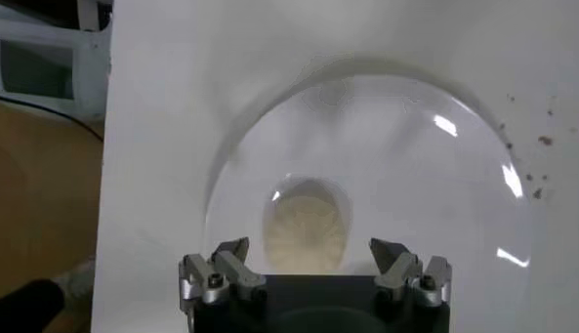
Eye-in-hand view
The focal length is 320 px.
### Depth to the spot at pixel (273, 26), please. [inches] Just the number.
12.4

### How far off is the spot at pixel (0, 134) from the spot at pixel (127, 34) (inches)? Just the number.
42.6

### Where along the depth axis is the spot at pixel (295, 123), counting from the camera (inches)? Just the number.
11.9

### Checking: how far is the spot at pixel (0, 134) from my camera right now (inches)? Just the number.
41.7

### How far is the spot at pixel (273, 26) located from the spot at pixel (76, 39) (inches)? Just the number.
28.2

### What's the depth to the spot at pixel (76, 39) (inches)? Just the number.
31.3

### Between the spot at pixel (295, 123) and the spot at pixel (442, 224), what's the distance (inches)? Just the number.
7.2

